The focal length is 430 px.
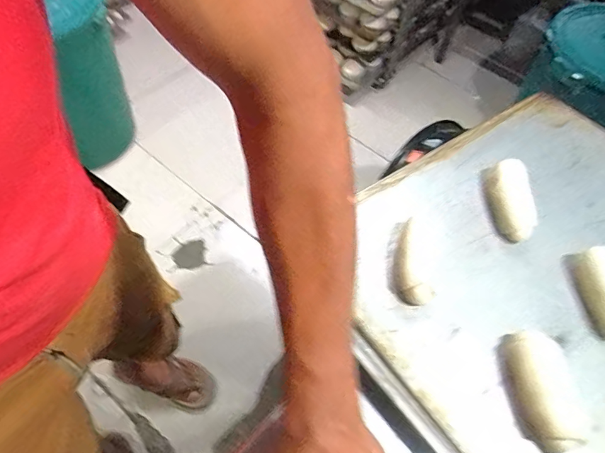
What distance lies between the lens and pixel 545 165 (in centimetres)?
52.6

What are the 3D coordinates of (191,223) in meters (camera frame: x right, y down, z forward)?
(-0.362, -0.011, 1.390)

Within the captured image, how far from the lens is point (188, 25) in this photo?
0.676 ft

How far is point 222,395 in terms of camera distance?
1118mm

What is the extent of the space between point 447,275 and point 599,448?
181 mm

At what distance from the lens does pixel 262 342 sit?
120.3cm

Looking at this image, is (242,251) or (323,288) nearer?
(323,288)

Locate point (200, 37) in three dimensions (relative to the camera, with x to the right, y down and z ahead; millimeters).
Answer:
(-51, -94, 212)

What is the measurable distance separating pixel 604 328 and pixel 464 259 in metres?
0.14

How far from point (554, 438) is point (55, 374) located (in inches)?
19.02

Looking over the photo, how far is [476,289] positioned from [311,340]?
0.709 feet

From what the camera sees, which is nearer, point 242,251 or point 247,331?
point 247,331

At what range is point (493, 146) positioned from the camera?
0.52 m

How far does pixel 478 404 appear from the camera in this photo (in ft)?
1.16

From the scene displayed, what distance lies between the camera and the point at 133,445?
40.74 inches

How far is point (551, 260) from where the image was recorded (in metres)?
0.44

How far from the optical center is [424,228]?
0.47m

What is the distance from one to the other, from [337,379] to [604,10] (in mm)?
1475

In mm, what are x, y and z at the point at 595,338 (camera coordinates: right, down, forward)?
(273, 104, 395)

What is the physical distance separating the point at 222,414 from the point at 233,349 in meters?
0.17

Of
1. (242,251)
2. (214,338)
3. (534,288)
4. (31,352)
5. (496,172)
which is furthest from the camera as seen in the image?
(242,251)

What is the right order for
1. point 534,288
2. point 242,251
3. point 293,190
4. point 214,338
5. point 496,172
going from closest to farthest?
point 293,190
point 534,288
point 496,172
point 214,338
point 242,251

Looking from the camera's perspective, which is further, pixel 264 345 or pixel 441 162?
pixel 264 345
